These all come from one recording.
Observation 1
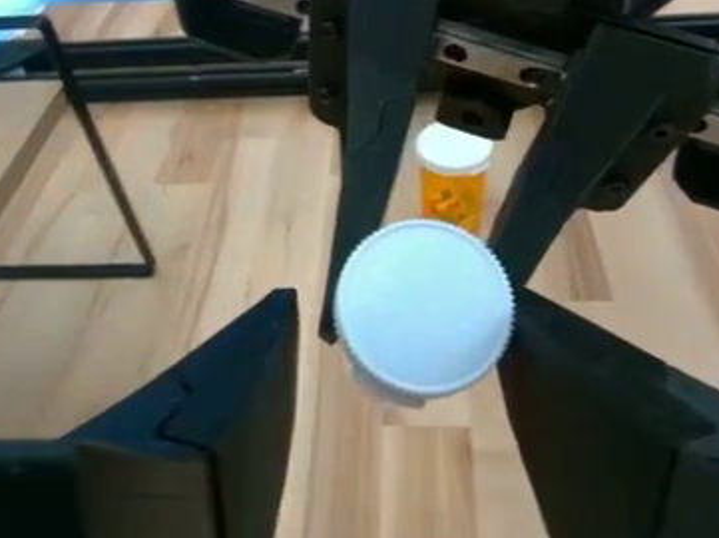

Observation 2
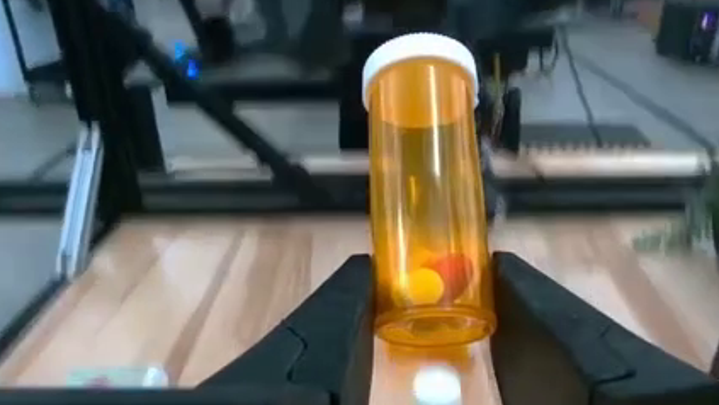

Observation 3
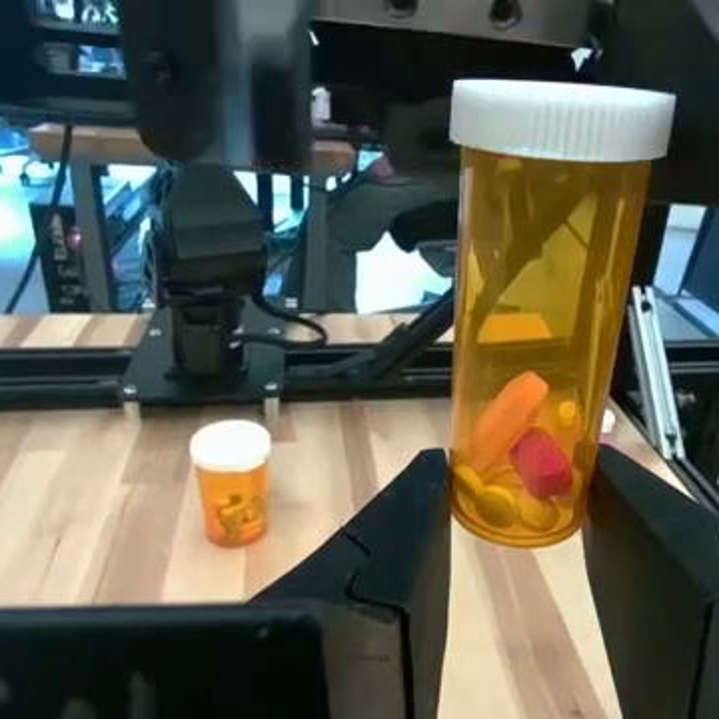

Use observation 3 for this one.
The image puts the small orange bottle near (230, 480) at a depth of 15 inches.
